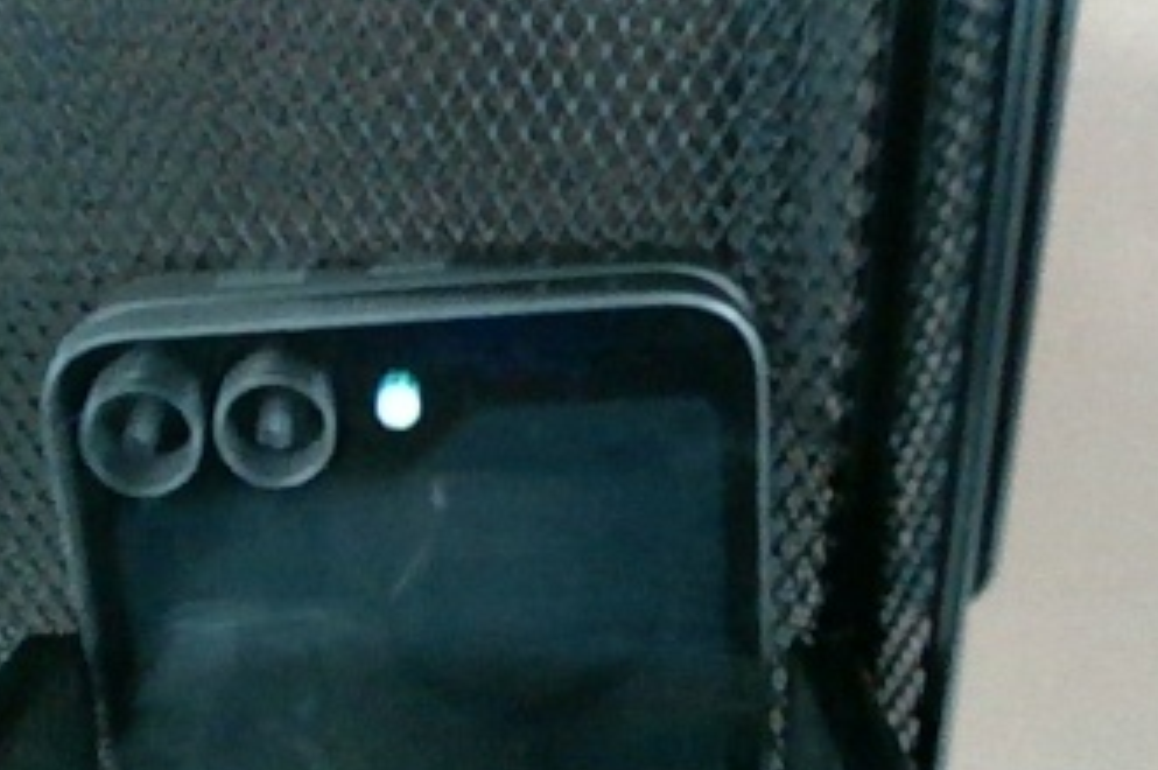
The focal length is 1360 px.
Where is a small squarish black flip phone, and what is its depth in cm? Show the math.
Pixel: (421, 652)
Edge pixels: (89, 637), (760, 618)
Apparent span = √((760 - 89)² + (637 - 618)²) = 671 px
Actual span ≈ 7.0 cm
Depth = focal length · actual span / apparent span = 1360 · 7.0 / 671 = 14.2 cm
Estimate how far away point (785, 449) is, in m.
0.153
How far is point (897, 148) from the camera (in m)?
0.141
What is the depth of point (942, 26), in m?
0.134
